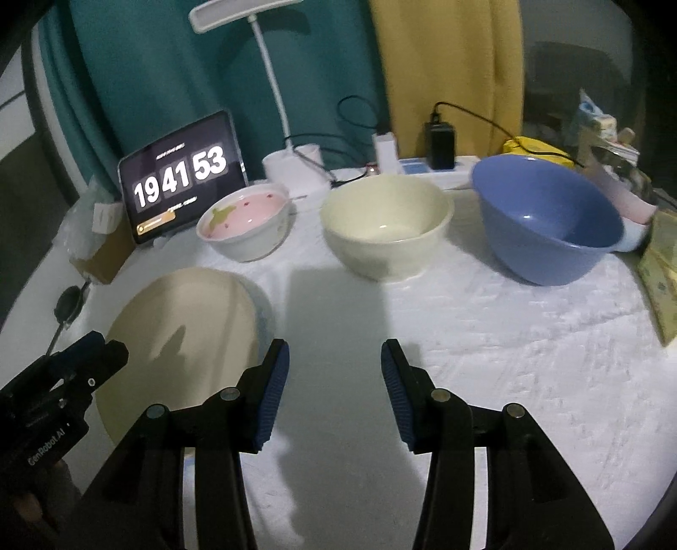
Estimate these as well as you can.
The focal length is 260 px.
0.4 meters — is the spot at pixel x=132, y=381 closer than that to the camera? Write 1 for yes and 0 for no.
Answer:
1
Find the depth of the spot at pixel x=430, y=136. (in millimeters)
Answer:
I'd estimate 301 millimeters.
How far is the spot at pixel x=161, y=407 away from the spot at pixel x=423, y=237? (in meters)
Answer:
About 0.186 meters.
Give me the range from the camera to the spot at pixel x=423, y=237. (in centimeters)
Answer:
It's roughly 18.4 centimeters from the lens.
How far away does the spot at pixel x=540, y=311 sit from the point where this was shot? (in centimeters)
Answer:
Looks like 18.0 centimeters.
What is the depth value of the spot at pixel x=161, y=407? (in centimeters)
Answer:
The depth is 6.4 centimeters.
